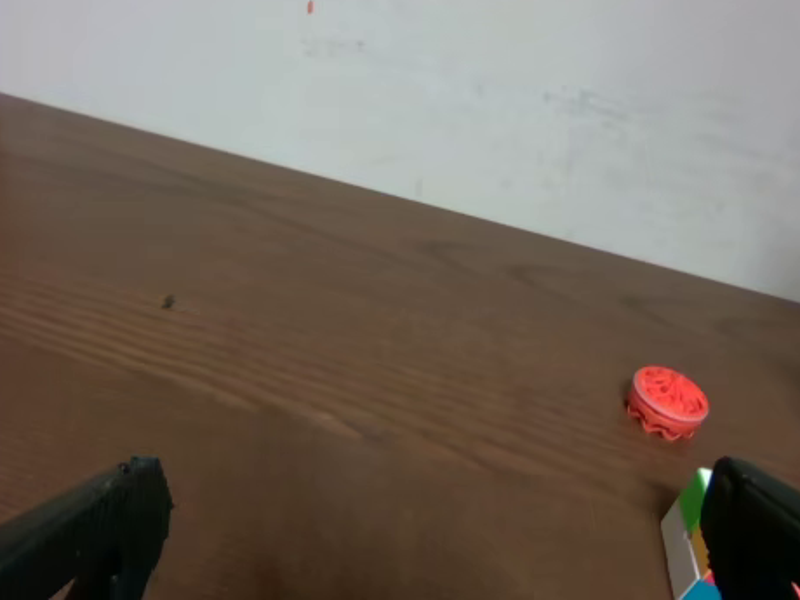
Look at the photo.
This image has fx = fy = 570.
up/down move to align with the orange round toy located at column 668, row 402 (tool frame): Down by 162mm
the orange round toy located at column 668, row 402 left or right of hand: Right
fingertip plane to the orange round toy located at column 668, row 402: 235mm
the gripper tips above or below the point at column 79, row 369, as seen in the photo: Below
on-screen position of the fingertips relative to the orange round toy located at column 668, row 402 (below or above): Below
